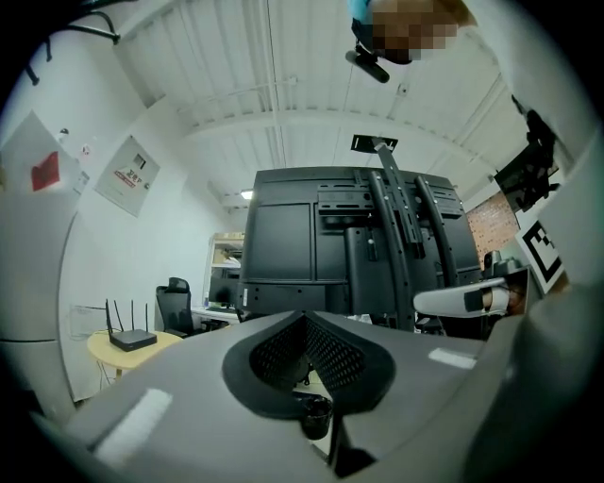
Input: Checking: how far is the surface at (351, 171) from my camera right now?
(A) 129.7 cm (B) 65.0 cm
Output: B
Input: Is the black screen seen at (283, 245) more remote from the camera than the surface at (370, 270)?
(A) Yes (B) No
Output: A
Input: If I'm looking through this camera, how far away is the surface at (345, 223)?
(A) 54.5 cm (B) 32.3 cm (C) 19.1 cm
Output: A
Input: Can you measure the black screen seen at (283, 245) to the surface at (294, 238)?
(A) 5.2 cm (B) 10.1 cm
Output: A
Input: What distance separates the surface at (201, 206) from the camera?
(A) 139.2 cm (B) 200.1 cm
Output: B
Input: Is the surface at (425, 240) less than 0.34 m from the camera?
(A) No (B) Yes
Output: A
